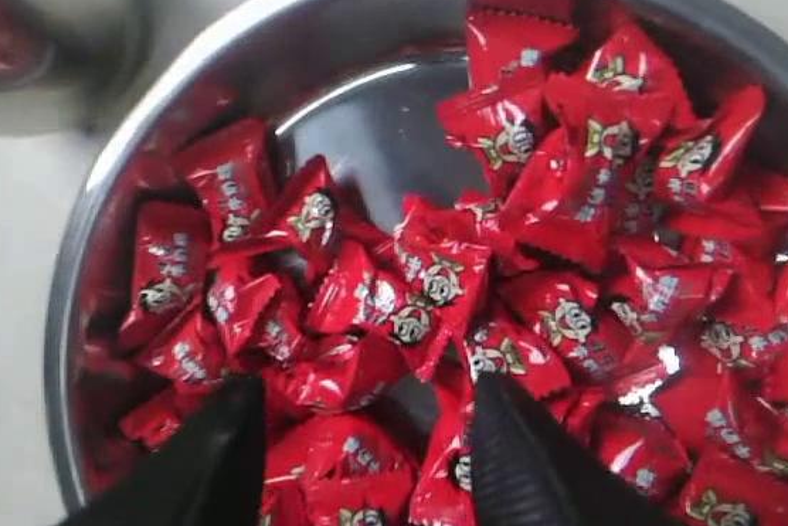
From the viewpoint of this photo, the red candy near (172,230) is 0.21 meters away.
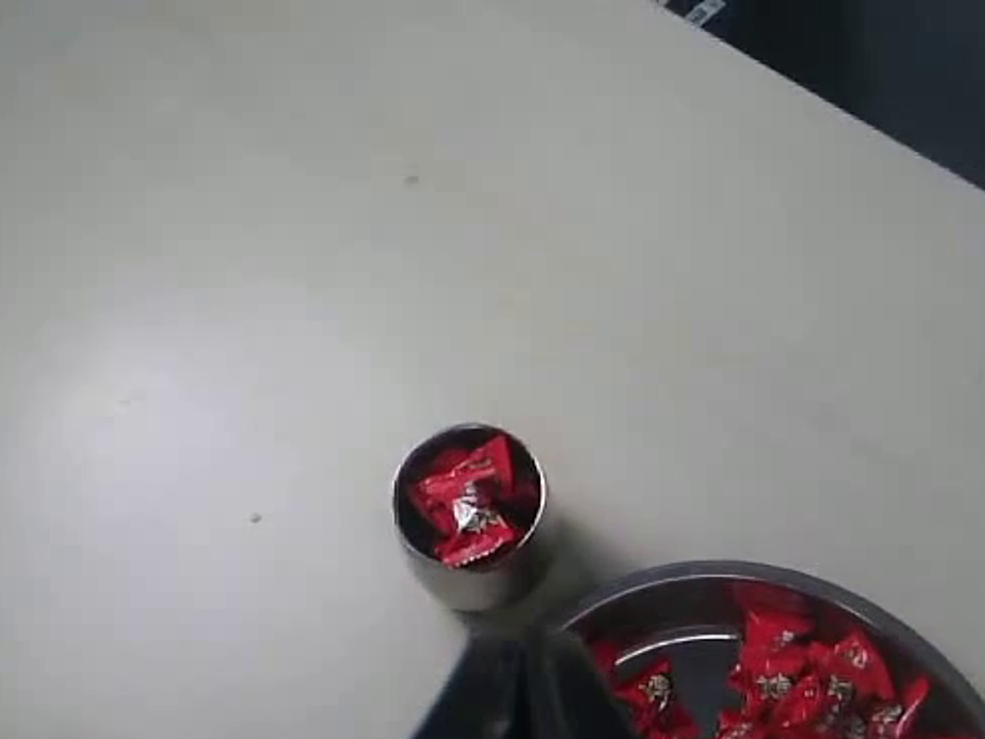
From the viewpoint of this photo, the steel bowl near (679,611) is 0.45 meters away.
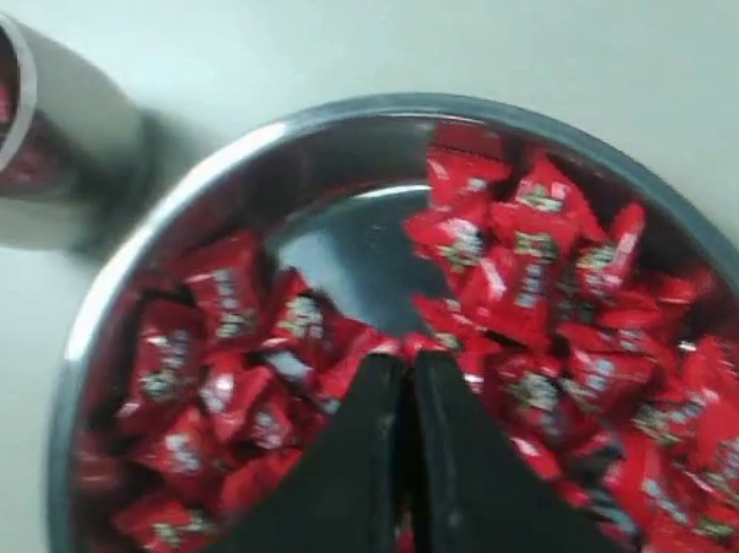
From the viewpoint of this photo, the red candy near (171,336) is 0.24 meters away.
